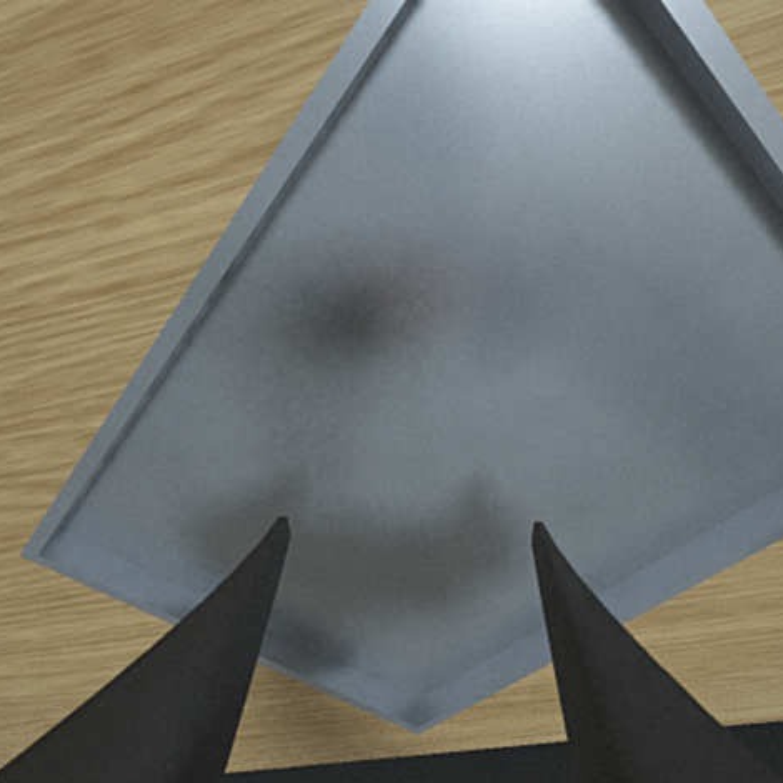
sideways move to the tray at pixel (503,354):
Right by 0.029 m.
the spot at pixel (703,99) observed depth:
0.119 m.
fingertip distance (the spot at pixel (442,127)):
0.106 m.
alignment offset from the tool axis to the spot at pixel (703,99):
Right by 0.071 m, up by 0.101 m.
